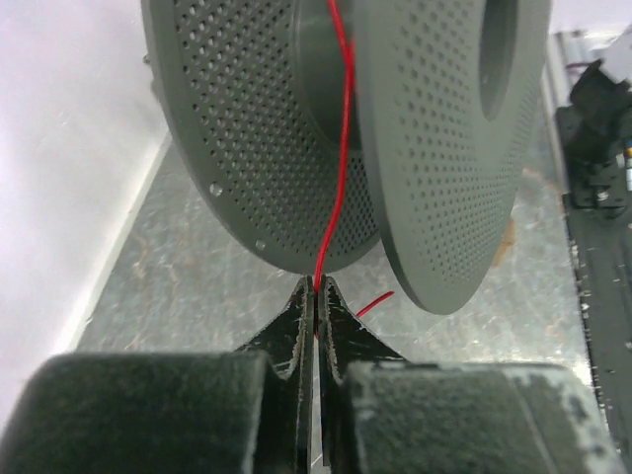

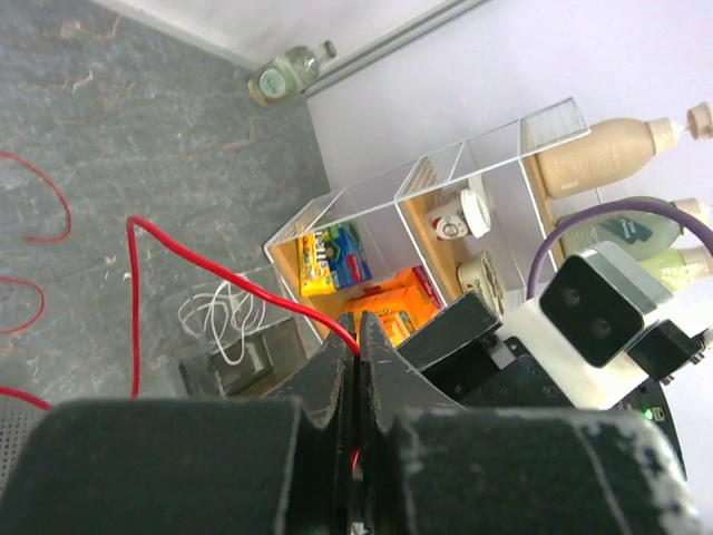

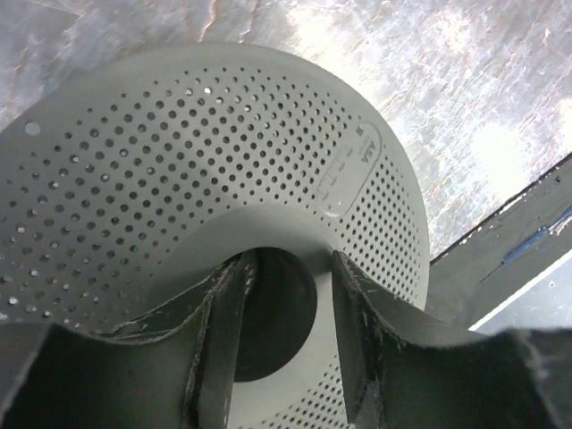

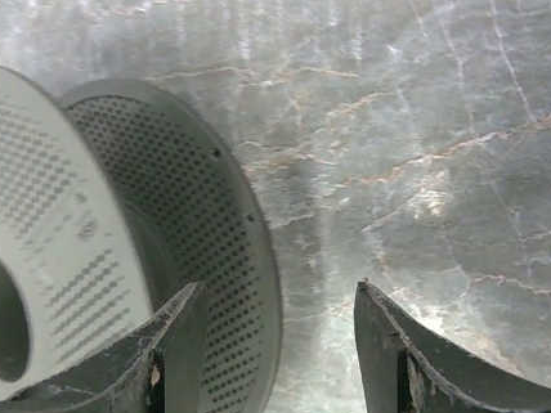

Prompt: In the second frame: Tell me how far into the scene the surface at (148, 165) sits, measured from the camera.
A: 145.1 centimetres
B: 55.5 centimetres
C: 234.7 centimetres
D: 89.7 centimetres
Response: B

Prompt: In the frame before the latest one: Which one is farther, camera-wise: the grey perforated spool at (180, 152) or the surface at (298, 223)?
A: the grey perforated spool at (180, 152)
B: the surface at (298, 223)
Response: B

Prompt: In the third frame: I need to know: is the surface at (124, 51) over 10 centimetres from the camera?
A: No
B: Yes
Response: B

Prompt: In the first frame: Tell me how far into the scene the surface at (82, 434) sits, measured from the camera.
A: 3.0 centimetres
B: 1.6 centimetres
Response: A

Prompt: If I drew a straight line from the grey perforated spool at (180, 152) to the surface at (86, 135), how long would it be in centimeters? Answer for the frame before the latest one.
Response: 2.8 centimetres

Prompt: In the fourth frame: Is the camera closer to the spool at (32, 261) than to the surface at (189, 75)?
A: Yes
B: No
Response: A

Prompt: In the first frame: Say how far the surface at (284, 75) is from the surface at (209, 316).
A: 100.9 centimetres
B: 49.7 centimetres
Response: B

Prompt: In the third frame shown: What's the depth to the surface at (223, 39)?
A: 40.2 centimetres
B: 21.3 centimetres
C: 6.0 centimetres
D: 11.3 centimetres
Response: B

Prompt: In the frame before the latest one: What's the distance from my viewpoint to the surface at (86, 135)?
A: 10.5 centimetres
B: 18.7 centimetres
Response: A

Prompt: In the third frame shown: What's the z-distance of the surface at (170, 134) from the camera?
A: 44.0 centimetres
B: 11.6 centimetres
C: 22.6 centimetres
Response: B

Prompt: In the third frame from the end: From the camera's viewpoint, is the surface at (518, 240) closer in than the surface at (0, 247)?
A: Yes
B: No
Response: B

